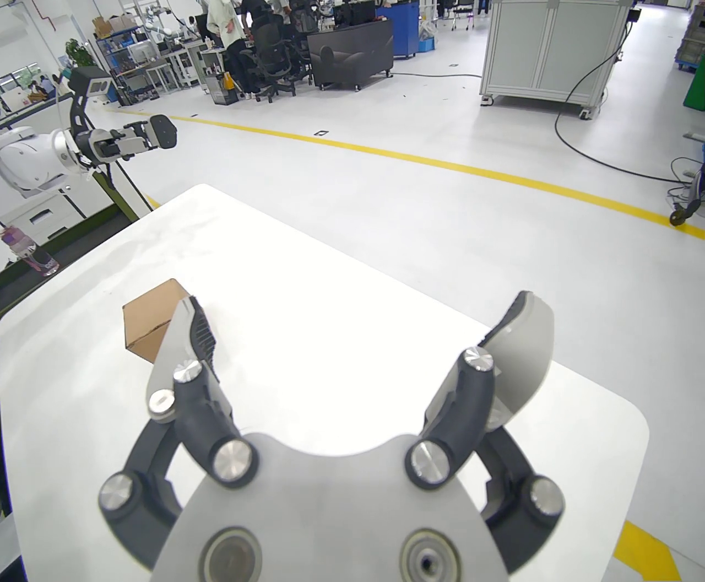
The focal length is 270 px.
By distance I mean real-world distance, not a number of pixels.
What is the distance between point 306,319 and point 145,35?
4388mm

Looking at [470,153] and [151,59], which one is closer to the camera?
[470,153]

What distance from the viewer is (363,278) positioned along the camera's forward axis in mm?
433

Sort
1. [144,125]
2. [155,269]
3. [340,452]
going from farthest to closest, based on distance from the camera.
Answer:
[155,269]
[144,125]
[340,452]

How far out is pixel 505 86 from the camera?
6.244 ft

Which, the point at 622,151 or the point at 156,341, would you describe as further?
the point at 622,151

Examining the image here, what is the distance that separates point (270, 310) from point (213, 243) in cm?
23.4

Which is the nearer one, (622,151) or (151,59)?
(622,151)

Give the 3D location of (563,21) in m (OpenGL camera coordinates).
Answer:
(1.386, 1.618, -1.461)

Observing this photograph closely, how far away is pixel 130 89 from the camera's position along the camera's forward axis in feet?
9.643

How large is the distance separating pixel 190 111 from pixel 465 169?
2857 millimetres

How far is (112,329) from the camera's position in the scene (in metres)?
0.438

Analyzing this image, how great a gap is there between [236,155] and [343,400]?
212.9 cm

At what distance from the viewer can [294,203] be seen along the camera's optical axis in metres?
1.526

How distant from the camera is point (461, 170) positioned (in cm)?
161.8

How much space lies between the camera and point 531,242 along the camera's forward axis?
1206 millimetres

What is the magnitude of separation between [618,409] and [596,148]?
2217 mm

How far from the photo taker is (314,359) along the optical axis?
0.354 metres

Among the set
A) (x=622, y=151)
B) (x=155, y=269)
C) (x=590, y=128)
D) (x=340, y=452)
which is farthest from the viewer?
(x=590, y=128)

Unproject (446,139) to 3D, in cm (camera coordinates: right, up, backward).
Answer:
(71.3, 97.6, -185.0)

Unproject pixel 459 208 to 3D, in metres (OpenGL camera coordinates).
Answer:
(0.606, 0.357, -1.399)

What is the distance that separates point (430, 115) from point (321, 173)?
3.772 ft

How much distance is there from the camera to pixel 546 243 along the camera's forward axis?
1.193 meters
